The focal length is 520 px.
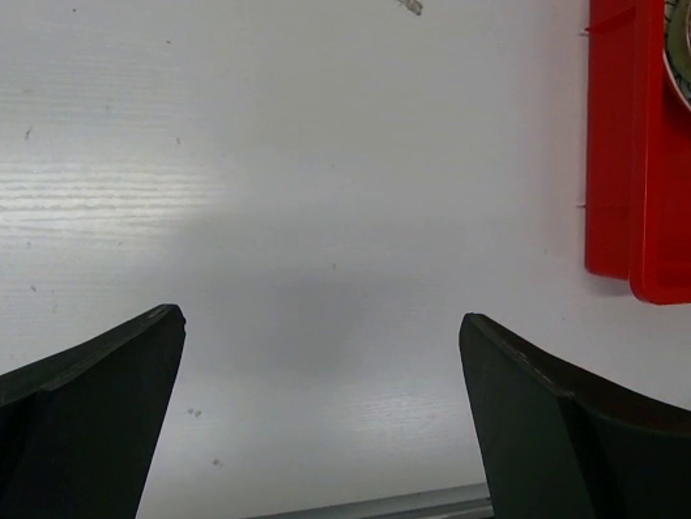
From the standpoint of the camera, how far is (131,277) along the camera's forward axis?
338 mm

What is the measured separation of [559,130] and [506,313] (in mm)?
159

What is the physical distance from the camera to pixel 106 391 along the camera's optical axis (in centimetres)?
10.2

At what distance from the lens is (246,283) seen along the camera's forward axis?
1.181ft

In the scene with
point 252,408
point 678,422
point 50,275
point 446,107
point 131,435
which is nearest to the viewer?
point 678,422

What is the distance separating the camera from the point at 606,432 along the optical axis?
0.223ft

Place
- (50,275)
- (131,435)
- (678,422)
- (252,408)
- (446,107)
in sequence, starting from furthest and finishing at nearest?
(446,107), (252,408), (50,275), (131,435), (678,422)

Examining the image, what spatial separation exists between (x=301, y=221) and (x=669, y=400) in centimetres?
39.1

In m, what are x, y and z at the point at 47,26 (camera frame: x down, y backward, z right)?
(-0.145, -0.315, -0.185)

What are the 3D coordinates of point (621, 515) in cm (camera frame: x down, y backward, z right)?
(3.3, -6.5, 3.5)

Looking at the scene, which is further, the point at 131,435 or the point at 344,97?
the point at 344,97

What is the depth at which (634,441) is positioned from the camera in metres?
0.06

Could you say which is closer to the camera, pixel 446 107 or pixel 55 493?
pixel 55 493

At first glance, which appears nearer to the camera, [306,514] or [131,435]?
[131,435]

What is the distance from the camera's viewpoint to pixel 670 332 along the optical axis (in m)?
0.48

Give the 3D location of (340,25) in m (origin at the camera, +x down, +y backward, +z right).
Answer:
(-0.168, -0.369, -0.004)

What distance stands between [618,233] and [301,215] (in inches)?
9.66

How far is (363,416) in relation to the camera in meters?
0.39

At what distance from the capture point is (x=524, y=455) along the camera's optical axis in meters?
0.10

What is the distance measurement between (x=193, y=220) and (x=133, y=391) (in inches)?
9.65

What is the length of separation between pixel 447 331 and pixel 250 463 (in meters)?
0.18

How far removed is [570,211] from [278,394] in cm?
28.4

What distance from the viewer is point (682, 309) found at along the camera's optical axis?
48.1cm
